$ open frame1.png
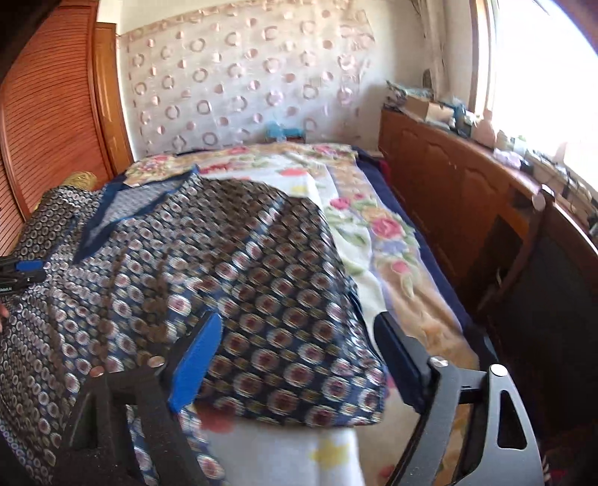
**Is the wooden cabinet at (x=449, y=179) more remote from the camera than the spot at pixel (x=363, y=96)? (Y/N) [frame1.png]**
N

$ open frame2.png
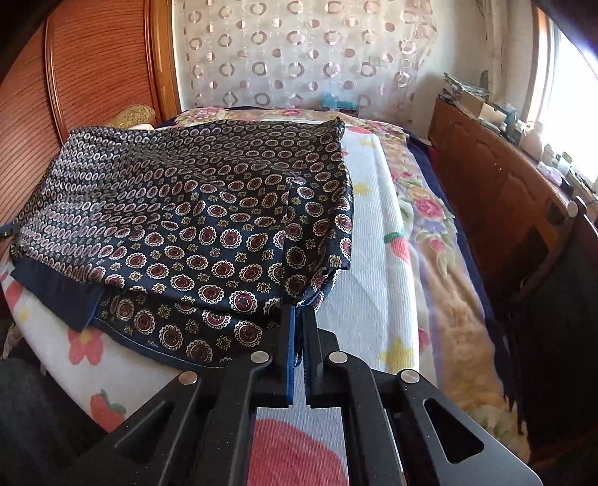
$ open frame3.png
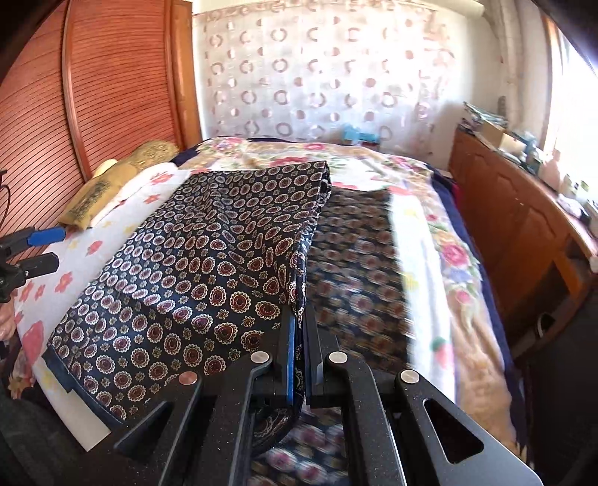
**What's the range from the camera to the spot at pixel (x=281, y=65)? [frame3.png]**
about 146.4 centimeters

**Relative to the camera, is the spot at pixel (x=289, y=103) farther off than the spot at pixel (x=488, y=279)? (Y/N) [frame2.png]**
Y

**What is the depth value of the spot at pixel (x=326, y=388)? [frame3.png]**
about 6.8 centimeters

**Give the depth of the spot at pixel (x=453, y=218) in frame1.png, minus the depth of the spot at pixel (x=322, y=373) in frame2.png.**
100.0 centimeters

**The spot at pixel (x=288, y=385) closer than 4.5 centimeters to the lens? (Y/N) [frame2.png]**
N

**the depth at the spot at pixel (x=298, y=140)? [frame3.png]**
about 190.5 centimeters

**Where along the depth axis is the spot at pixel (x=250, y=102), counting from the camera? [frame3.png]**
about 174.0 centimeters

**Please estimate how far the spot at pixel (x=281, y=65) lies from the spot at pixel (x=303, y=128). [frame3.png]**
about 61.8 centimeters

